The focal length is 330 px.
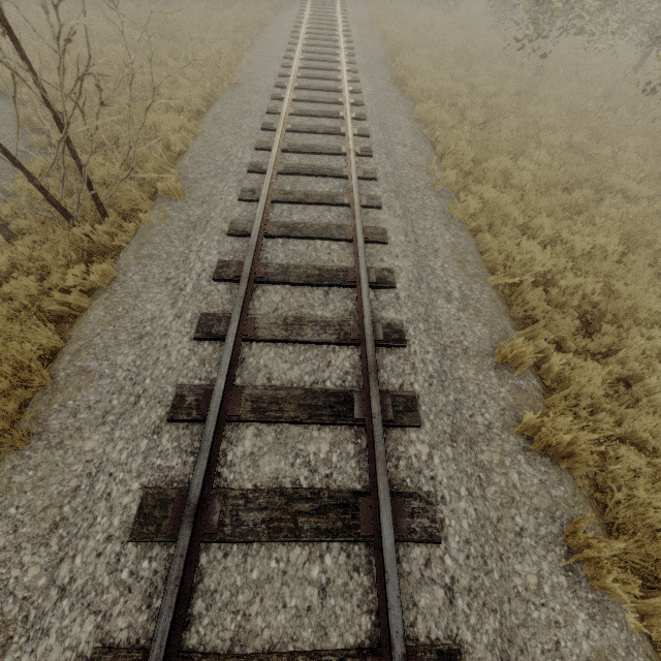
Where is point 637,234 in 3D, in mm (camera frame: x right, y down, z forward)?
(5731, -1782, 6164)

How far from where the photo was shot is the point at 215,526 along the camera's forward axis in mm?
2658

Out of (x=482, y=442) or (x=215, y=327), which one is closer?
(x=482, y=442)

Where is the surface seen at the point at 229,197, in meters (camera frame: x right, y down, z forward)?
(-1.75, -2.31, 5.75)

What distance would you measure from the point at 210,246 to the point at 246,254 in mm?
809

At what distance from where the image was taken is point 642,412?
164 inches

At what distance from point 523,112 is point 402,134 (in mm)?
4967

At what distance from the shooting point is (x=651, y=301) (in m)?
4.89

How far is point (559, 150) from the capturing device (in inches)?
338

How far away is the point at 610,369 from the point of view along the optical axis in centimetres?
457

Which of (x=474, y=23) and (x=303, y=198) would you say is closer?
(x=303, y=198)

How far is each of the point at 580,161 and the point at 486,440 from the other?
8966 millimetres

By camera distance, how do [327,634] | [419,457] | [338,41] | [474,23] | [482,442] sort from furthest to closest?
[474,23], [338,41], [482,442], [419,457], [327,634]

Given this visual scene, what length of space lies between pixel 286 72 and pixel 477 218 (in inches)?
315

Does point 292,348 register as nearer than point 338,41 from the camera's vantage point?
Yes

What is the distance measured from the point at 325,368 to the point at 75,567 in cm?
264

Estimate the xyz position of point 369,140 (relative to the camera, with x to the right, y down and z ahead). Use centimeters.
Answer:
(89, -433, 755)

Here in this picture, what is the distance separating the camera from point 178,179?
5867 mm

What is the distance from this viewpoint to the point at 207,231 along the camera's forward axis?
17.1ft

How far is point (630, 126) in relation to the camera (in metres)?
10.2

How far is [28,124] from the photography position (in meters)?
8.37

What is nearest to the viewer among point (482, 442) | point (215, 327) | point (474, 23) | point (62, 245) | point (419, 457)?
point (419, 457)

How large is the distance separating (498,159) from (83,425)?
29.0 ft
